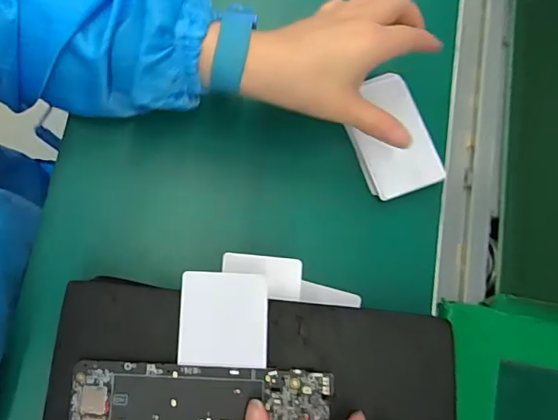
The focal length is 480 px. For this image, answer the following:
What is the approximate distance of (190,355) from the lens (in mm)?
294

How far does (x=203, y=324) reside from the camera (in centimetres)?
29.9

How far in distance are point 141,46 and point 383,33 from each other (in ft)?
0.522

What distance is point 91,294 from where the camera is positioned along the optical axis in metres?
0.300

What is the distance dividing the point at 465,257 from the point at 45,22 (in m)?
0.355

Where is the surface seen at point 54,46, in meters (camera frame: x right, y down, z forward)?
(-0.139, -0.102, 0.279)

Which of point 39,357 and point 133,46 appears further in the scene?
point 39,357

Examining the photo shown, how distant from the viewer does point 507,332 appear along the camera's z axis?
0.374 m

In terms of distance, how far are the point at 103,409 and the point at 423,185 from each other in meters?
0.275

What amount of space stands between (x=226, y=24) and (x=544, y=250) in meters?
0.657

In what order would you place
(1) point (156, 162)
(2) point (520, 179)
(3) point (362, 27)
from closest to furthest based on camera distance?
(3) point (362, 27) < (1) point (156, 162) < (2) point (520, 179)

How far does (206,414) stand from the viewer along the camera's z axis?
0.948 ft

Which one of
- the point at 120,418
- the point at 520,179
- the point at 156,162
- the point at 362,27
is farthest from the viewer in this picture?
the point at 520,179

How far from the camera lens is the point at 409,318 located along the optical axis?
0.325 metres

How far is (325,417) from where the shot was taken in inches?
11.69

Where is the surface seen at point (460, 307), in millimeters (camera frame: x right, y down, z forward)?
(129, 70, 369)

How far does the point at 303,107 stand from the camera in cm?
31.8

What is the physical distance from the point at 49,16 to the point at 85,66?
0.035 meters

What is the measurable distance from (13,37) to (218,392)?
24.9 centimetres

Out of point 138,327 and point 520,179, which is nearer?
point 138,327

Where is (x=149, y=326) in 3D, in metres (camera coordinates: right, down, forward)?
(-0.083, 0.074, 0.300)

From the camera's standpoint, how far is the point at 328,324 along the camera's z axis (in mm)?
316
